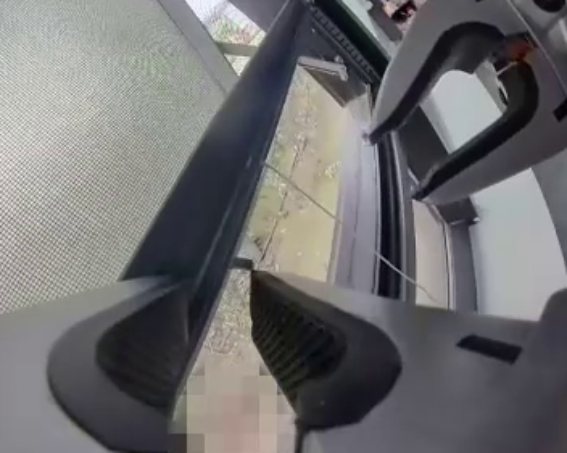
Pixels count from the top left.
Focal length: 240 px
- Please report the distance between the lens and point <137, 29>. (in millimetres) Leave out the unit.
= 291
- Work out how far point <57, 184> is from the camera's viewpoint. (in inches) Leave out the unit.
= 8.8
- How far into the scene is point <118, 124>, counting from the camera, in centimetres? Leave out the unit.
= 29.1
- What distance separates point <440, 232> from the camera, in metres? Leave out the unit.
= 0.875
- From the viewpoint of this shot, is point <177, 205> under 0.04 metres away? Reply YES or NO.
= NO
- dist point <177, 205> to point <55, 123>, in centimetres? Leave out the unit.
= 28.8
